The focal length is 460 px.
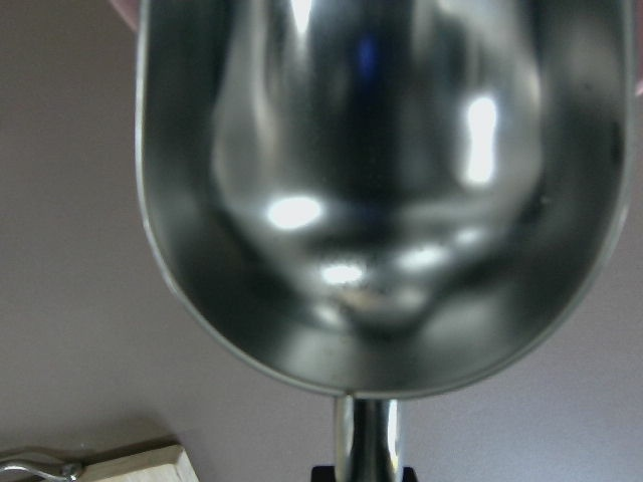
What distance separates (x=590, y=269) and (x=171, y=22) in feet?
0.47

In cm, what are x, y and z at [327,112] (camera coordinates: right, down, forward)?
(0.1, -3.9, 14.2)

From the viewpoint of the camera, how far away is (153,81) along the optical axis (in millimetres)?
150

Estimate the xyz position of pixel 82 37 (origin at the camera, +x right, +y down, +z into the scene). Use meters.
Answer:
(-0.108, -0.091, 0.208)

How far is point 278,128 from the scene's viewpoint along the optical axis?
0.14 meters

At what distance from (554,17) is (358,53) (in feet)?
0.19

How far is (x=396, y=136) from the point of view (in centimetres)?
14.1

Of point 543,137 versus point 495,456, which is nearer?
point 543,137

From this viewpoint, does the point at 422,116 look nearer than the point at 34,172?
Yes

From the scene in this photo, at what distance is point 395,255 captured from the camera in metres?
0.14

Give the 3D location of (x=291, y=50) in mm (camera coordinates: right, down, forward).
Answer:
(-10, -59, 145)

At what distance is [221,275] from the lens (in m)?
0.12

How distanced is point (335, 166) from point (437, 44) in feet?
0.16

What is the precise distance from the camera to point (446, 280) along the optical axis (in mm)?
138

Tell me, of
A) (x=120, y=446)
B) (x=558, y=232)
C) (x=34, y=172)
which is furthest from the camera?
(x=120, y=446)

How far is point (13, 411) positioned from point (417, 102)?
0.917 feet

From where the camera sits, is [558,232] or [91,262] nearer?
[558,232]

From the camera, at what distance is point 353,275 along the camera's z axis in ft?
0.46

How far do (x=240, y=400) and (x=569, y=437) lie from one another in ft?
0.65

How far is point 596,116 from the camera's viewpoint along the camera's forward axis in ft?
0.43

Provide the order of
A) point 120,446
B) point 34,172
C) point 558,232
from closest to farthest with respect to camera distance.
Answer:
point 558,232 → point 34,172 → point 120,446

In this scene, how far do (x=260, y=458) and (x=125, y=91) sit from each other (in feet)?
0.71

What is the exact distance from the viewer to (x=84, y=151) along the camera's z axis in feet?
0.73
